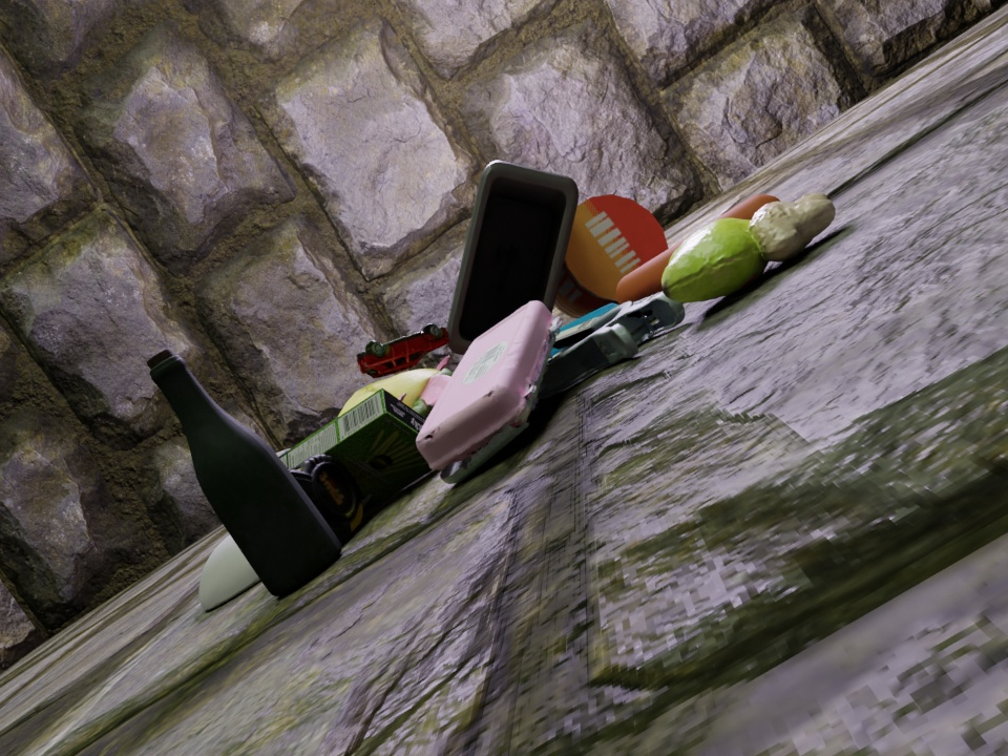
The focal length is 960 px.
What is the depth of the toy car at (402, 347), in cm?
92.0
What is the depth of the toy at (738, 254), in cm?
61.8
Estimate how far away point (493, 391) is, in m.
0.646
